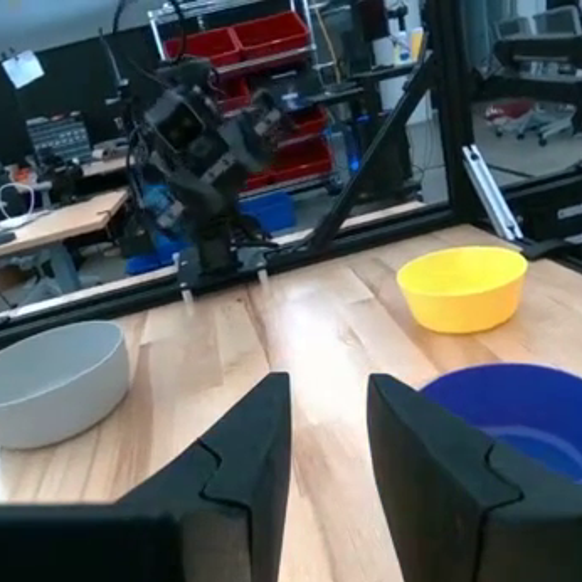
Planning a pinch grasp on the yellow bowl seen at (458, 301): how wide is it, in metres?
0.104
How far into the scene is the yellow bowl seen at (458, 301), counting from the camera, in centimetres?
48.3
